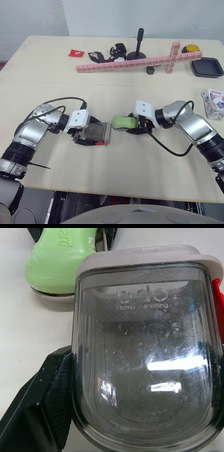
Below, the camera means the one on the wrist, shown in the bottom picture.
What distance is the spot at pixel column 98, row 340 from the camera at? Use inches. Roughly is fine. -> The camera is 3 in from the spot at pixel column 98, row 340.
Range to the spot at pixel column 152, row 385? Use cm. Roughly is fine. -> About 7 cm from the camera.
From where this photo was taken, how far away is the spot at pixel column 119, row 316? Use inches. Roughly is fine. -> Estimated at 3 in.
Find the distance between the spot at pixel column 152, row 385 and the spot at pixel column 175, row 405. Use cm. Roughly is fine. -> roughly 1 cm
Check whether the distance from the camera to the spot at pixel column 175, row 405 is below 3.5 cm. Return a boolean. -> false
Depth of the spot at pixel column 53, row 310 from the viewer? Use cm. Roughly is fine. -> Looks like 13 cm.
